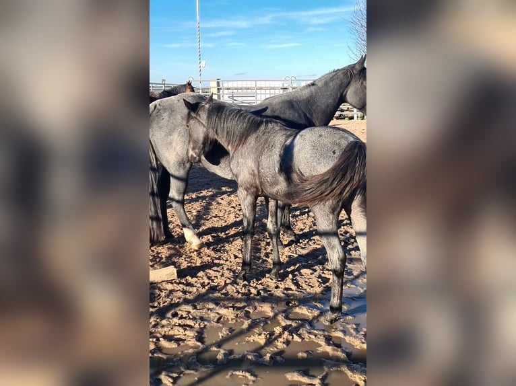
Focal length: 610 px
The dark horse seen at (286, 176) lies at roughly 4.16 m from the camera.
